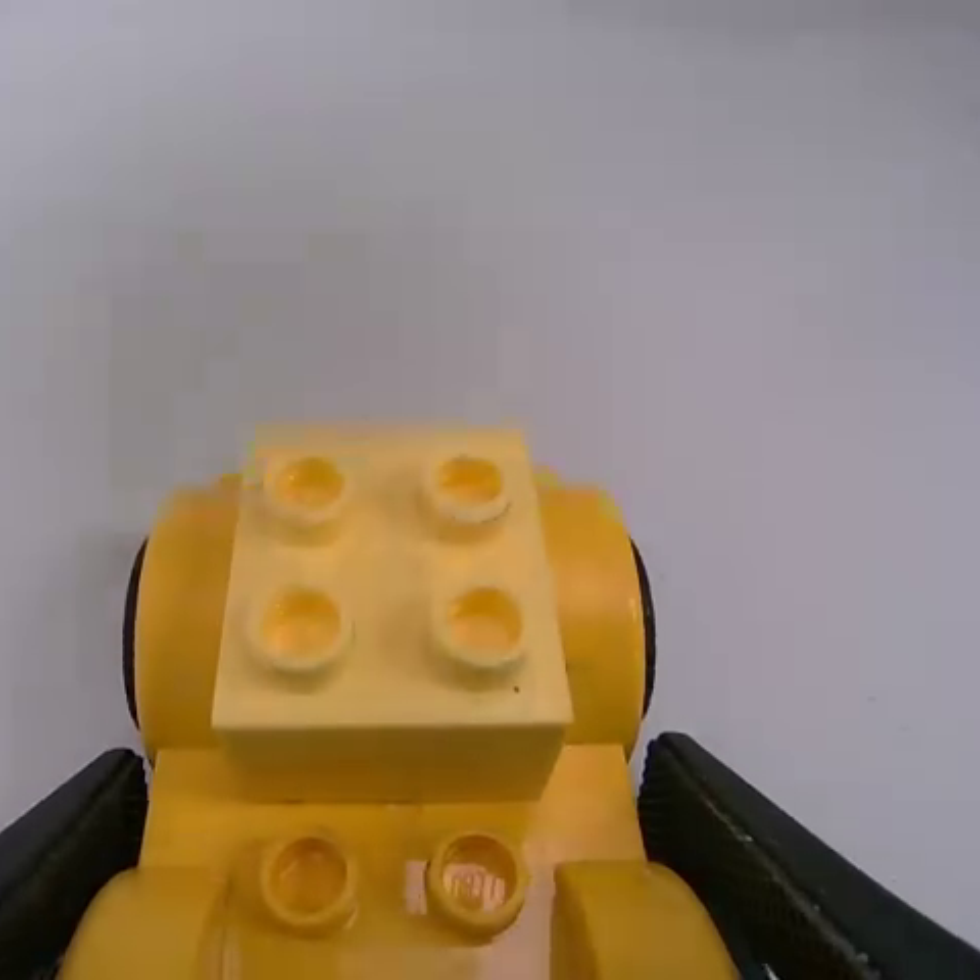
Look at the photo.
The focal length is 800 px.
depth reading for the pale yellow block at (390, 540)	3.3 inches
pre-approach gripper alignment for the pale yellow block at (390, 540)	0.0 inches left / 1.3 inches up
